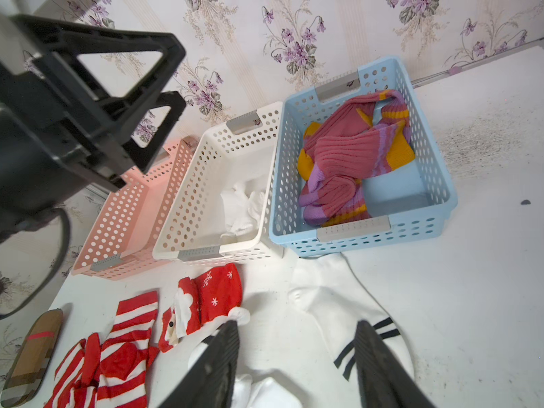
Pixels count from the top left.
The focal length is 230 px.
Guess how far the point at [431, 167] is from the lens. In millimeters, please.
258 mm, roughly.
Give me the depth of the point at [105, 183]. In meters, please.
About 0.18 m from the camera.
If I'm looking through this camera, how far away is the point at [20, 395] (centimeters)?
It's about 47 cm away.
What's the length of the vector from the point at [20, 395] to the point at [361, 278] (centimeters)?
approx 65 cm
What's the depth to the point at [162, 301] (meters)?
About 0.45 m from the camera.
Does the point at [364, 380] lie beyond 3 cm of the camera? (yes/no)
Yes.
